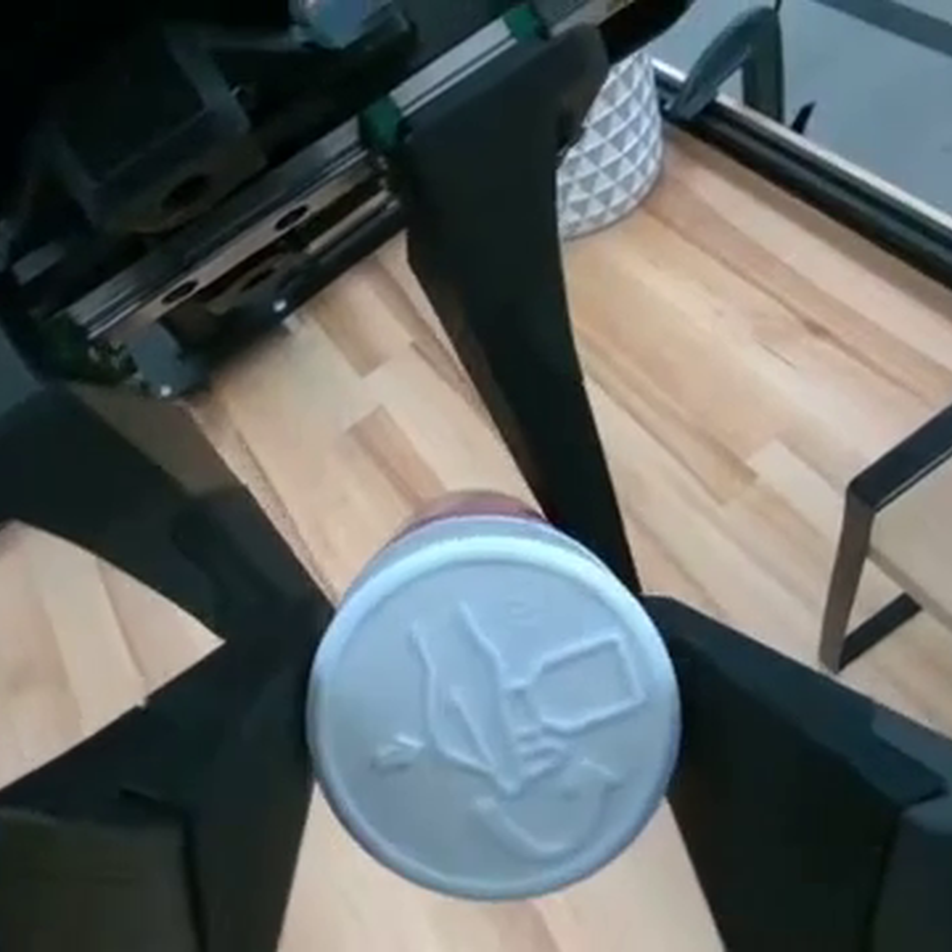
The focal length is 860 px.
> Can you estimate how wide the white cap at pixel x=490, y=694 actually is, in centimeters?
Maybe 3.9 centimeters.
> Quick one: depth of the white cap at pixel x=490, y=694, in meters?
It's roughly 0.088 meters from the lens.
